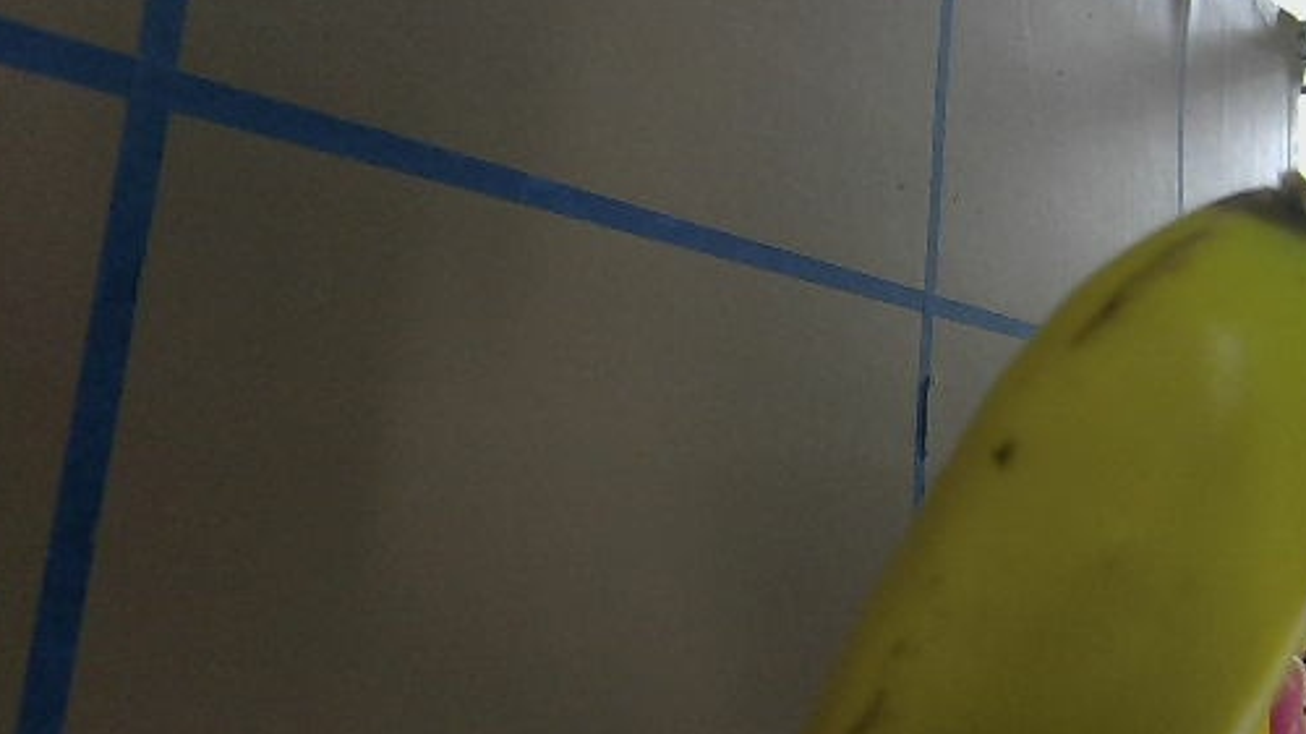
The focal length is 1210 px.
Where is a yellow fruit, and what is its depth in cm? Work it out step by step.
Location: (1108, 578)
Edges: (949, 465), (1298, 650)
Apparent size = √((1298 - 949)² + (650 - 465)²) = 395 px
Actual size ≈ 4.7 cm
Distance from the camera = focal length × actual size / apparent size = 1210 × 4.7 / 395 = 14.4 cm
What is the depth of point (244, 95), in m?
0.304
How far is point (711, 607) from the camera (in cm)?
45.0
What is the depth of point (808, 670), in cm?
50.0
